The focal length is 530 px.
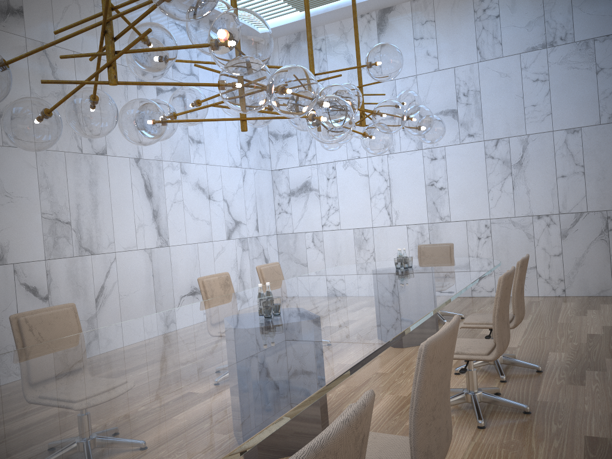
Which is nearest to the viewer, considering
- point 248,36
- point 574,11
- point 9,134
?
point 248,36

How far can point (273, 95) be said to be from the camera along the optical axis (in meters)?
2.82

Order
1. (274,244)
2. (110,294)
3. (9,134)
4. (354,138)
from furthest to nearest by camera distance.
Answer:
(274,244) > (354,138) > (110,294) > (9,134)

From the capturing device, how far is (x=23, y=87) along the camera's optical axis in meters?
5.86

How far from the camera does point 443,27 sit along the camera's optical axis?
865cm

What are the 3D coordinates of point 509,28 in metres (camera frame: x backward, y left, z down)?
(-8.19, -3.14, -3.11)

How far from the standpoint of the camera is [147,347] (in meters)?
2.82

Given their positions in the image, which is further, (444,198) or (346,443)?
(444,198)

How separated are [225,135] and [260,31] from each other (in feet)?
23.1

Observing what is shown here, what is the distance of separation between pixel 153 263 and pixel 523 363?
4.96 m

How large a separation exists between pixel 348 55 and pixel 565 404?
727 cm

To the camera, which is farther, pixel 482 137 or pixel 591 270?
pixel 482 137

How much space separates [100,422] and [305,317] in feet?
5.72

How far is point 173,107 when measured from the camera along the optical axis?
356 cm

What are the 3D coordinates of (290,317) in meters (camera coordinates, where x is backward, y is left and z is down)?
(-3.37, 0.10, 0.56)

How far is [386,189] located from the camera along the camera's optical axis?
30.3 ft

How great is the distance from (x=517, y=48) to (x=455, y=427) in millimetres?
6593

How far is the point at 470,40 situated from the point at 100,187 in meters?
6.05

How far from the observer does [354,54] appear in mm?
9417

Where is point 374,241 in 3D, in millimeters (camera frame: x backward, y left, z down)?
(-9412, -1215, 207)

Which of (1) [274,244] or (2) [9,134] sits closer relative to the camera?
(2) [9,134]

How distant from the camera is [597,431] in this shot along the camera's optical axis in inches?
128

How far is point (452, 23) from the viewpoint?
8586mm
